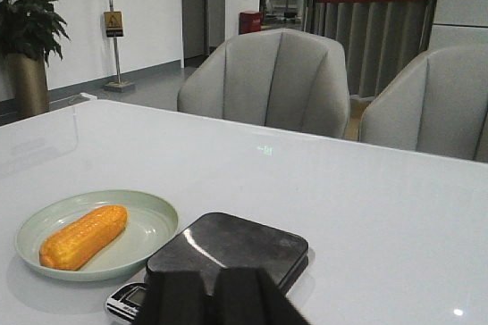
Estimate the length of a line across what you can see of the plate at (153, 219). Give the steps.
Physical size ≈ 19.0 cm
Opposite edges: (18, 251), (177, 219)
Size in the image = √((177 − 18)² + (251 − 219)²) = 162 px
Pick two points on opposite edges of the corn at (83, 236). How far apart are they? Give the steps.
Physical size ≈ 4.5 cm
Opposite edges: (72, 222), (96, 252)
Size in the image = √((96 − 72)² + (252 − 222)²) = 38 px
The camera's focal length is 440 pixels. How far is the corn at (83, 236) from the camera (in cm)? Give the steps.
Distance from the camera = focal length × physical size / size in the image = 440 × 4.5 / 38 = 52.1 cm
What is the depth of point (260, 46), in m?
1.238
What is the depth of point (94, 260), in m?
0.509
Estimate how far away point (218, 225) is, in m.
0.516
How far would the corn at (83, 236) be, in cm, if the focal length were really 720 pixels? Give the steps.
Distance from the camera = focal length × physical size / size in the image = 720 × 4.5 / 38 = 85.3 cm
